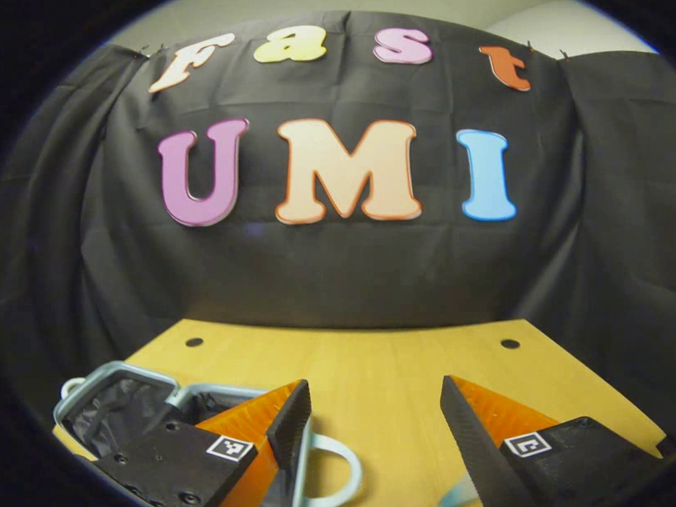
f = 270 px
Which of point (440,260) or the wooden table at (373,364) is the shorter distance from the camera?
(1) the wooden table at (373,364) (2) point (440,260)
1
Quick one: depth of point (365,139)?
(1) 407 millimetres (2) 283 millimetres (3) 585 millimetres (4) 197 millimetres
3
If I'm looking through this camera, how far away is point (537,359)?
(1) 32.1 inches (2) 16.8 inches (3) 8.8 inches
2
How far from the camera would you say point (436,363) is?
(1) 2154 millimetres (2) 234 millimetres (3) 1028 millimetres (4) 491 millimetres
4
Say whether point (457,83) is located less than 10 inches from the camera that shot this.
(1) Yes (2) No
2
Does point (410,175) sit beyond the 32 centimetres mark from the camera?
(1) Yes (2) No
1
